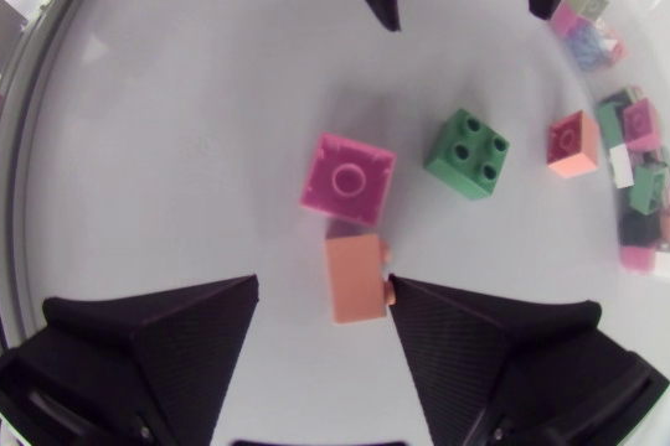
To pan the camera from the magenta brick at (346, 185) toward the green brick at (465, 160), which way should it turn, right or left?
right
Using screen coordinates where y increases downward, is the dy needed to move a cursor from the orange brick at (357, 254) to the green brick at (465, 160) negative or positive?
negative
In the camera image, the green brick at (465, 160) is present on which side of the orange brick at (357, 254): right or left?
right
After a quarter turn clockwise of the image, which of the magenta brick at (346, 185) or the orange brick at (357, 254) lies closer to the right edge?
the magenta brick
